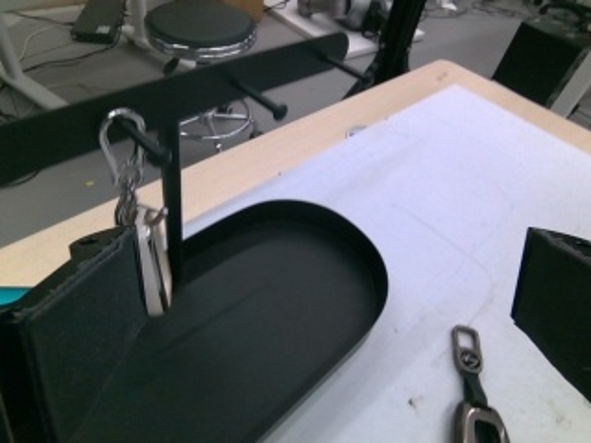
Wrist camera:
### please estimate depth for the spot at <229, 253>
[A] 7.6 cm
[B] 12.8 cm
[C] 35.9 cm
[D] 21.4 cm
[C]

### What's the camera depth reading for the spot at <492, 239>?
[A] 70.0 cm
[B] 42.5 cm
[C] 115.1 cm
[B]

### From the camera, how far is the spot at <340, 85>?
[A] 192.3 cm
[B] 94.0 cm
[A]

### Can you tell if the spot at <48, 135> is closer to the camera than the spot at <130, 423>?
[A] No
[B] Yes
[B]

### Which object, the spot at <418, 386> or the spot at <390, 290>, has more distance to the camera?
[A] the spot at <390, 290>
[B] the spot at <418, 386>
[A]

